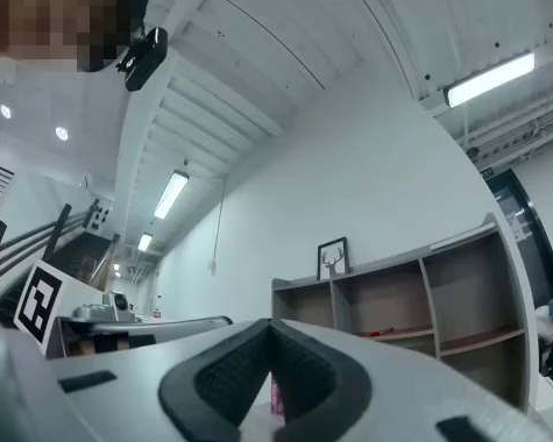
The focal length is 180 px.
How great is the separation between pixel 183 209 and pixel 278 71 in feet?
8.492

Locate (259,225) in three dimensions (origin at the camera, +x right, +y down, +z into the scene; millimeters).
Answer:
(-135, 31, 1347)

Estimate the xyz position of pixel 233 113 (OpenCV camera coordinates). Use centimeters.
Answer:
(-44.1, -113.6, 167.2)

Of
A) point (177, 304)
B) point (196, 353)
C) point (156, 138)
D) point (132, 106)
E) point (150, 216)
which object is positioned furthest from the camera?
point (150, 216)

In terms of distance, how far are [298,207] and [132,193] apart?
113.27 inches

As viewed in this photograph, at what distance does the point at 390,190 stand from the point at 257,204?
1.014 metres

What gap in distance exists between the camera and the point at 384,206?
70.3cm

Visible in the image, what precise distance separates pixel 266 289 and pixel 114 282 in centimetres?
476.8

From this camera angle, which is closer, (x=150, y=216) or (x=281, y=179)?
(x=281, y=179)

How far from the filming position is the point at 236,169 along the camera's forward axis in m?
2.146

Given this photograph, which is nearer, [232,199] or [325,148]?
[325,148]

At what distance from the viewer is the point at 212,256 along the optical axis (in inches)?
69.84

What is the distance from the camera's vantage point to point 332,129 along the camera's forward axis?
1.129 meters

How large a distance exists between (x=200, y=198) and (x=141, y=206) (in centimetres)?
123.3

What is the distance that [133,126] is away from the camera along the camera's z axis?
1351 mm

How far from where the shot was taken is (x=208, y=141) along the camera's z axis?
1916 mm

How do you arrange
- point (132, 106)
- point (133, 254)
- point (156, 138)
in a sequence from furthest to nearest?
1. point (133, 254)
2. point (156, 138)
3. point (132, 106)

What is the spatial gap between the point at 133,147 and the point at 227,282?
1.823 metres

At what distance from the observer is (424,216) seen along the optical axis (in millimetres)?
567

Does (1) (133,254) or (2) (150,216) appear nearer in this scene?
(2) (150,216)

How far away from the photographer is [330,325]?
663mm

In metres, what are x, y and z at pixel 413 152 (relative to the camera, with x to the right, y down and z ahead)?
(0.627, -0.320, 0.670)

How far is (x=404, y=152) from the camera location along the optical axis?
70.6cm
